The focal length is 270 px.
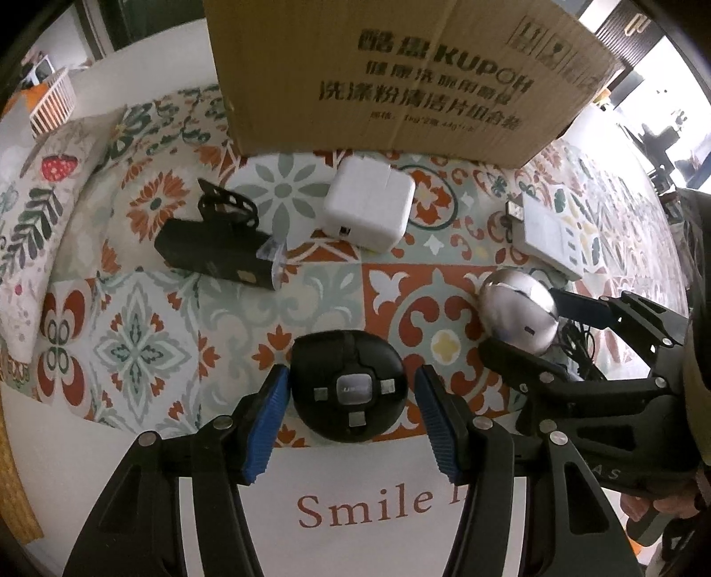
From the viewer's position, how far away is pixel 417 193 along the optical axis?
16.9cm

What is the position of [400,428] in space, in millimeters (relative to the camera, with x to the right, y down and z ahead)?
(26, 69, 138)

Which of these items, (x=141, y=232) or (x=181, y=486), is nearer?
(x=181, y=486)

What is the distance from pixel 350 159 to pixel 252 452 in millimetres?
142

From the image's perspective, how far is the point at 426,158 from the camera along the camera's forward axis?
178 millimetres

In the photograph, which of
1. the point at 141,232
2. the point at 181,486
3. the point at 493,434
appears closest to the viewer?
the point at 493,434

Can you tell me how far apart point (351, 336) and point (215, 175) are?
0.14 metres

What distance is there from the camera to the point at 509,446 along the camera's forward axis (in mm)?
61

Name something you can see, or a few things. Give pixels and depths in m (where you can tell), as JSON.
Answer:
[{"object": "white charger block", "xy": [367, 204], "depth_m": 0.130}, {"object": "floral pillow", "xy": [31, 231]}, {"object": "patterned tablecloth", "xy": [133, 346], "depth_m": 0.123}, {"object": "black bike light", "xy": [213, 249], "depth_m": 0.116}, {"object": "cardboard box", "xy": [413, 76], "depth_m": 0.106}]

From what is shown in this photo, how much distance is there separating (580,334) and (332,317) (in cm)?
18.1

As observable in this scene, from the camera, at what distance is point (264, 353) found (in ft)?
0.45

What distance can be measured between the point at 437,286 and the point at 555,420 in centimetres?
10.3

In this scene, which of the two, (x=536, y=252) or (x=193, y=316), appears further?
(x=536, y=252)

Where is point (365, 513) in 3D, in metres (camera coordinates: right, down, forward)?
(0.008, 0.124, 0.124)

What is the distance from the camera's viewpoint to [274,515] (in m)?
0.12

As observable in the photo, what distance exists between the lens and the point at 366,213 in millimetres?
130

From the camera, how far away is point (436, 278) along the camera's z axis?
0.518 ft

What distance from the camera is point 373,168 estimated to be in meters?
0.14
